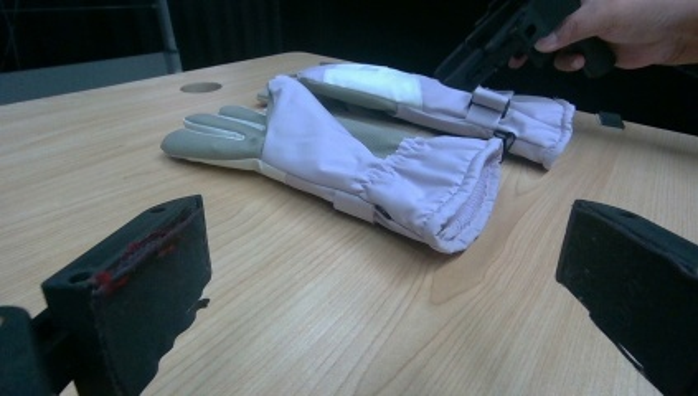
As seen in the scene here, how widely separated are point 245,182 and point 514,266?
182 millimetres

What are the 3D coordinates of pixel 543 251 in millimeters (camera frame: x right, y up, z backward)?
(111, -31, -203)

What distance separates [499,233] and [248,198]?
161 mm

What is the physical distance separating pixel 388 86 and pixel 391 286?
0.637 feet

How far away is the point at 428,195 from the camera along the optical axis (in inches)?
7.35

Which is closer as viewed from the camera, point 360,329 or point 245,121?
point 360,329

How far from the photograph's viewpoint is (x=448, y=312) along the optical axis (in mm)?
164

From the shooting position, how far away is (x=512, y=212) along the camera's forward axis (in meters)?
0.24

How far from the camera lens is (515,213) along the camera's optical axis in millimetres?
233

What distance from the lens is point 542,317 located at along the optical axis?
0.16 m

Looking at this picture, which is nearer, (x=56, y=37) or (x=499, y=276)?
(x=499, y=276)

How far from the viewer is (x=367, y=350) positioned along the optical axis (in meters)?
0.15

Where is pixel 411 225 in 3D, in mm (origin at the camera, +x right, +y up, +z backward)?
(32, -14, -181)

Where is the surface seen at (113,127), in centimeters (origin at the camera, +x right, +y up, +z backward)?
(-22.1, 6.6, -33.4)

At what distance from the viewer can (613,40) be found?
0.29 metres

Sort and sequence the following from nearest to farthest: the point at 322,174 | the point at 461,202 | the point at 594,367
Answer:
the point at 594,367 → the point at 461,202 → the point at 322,174

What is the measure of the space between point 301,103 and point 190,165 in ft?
0.34

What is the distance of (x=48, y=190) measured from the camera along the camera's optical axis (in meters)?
0.24

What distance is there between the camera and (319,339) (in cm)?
15.1

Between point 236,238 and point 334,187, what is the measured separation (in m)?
0.06

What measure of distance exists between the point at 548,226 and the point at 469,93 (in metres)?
0.15

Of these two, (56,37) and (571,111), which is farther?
(56,37)

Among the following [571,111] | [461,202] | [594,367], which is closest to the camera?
[594,367]
